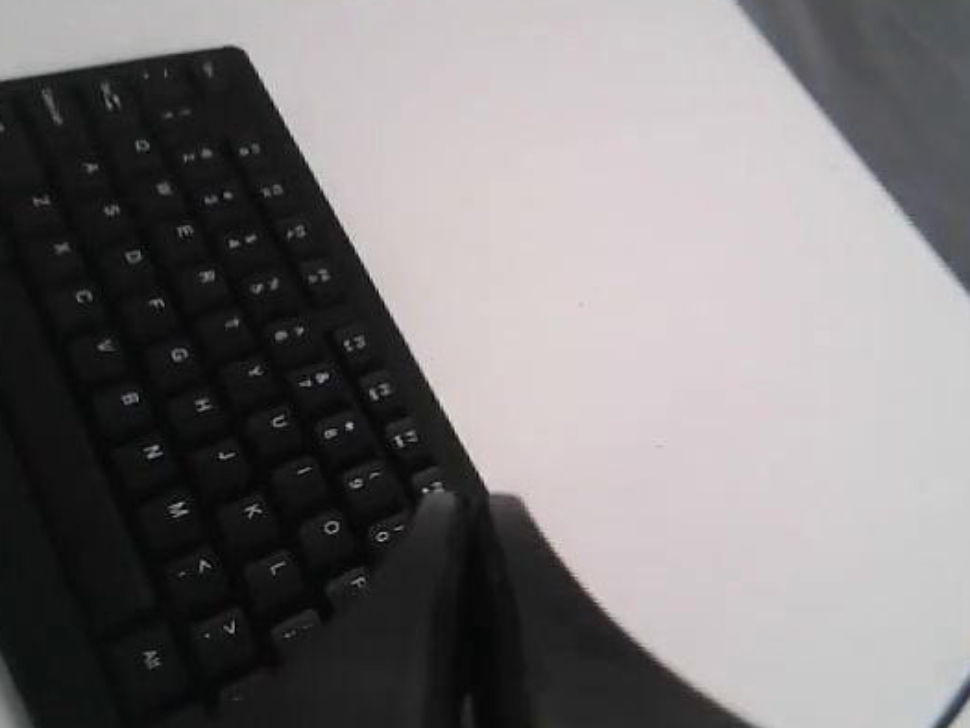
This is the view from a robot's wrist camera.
With respect to the fingers, the keyboard near (111,316) is located on the left.
The forward offset of the keyboard near (111,316) from the gripper's fingertips along the gripper's axis is 17.6cm.
